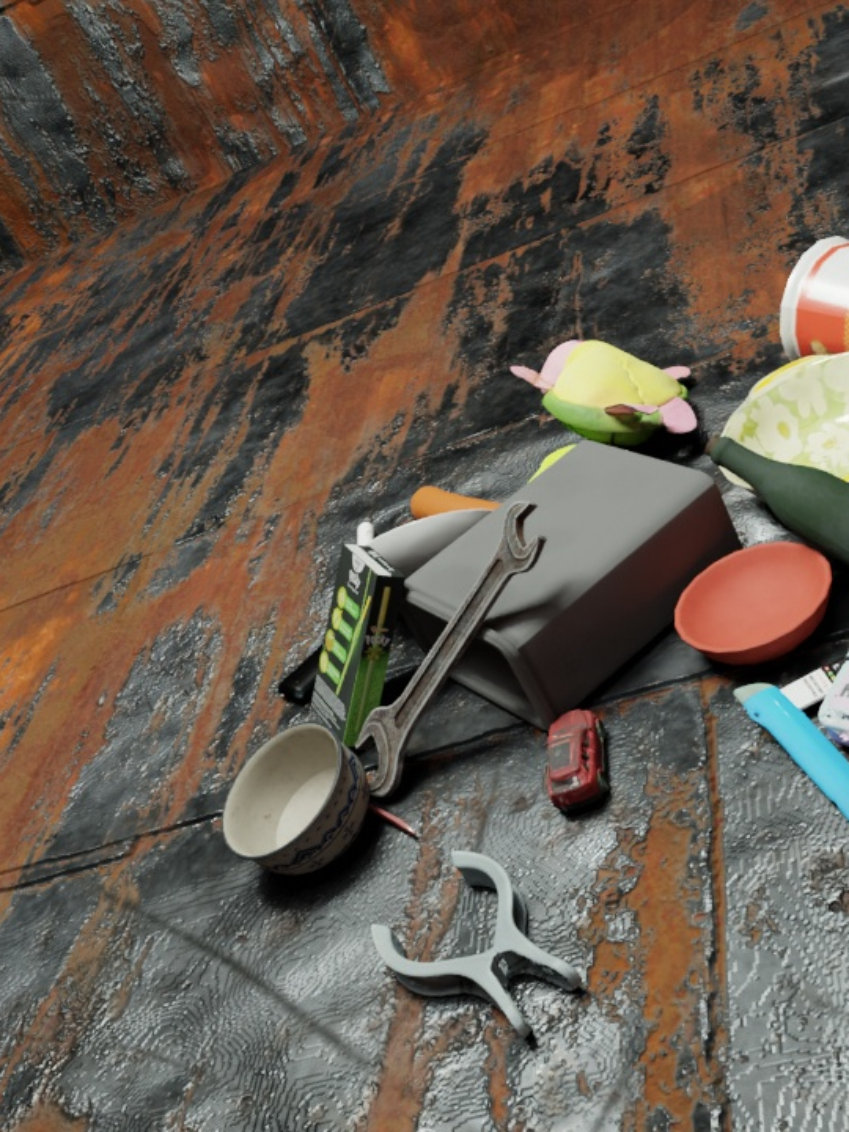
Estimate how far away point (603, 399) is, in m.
1.348
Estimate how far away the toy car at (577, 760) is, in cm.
103.7
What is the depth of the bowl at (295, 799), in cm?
109.1
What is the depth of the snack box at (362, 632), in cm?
118.9
